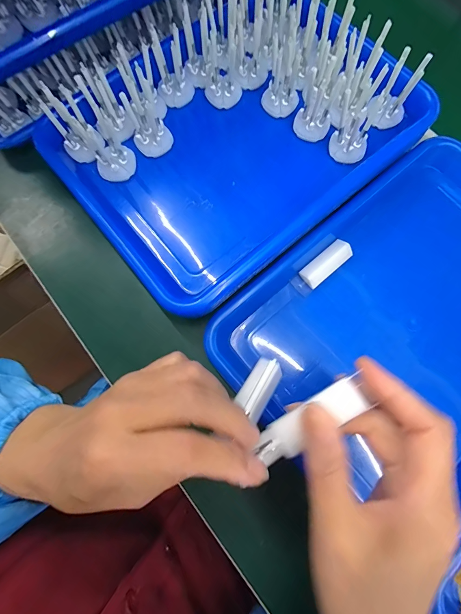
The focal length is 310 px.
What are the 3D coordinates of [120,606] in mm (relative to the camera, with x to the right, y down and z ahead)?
(-65, 178, 203)

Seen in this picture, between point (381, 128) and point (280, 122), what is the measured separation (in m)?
0.105

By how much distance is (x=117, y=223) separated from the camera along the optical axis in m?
0.299

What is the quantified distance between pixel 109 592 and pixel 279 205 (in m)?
0.312

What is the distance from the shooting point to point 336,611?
0.507 ft

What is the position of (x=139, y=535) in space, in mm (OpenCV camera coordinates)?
(-71, 179, 263)

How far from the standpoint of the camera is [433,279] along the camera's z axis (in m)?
0.327

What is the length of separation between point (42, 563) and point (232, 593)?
22.0 cm

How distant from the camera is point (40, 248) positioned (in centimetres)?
33.6

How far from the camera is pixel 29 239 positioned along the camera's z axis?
0.338m

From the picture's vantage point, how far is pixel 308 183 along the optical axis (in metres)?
0.297

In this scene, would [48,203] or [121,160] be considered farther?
[48,203]

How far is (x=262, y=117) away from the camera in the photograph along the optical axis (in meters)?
0.310

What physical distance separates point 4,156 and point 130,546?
1.307ft

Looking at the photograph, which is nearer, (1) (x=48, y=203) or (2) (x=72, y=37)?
(2) (x=72, y=37)

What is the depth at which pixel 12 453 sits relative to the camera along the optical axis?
21.2cm

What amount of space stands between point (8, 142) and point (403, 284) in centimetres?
44.7

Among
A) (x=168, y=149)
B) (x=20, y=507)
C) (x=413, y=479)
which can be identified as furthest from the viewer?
(x=168, y=149)

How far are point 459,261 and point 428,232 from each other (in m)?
0.046

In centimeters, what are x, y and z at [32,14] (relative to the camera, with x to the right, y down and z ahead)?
(-18.6, -27.7, 27.9)

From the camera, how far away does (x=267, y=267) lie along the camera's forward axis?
11.12 inches

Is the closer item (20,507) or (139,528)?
(20,507)

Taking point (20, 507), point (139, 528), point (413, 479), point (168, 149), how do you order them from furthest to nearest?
point (168, 149) → point (139, 528) → point (20, 507) → point (413, 479)
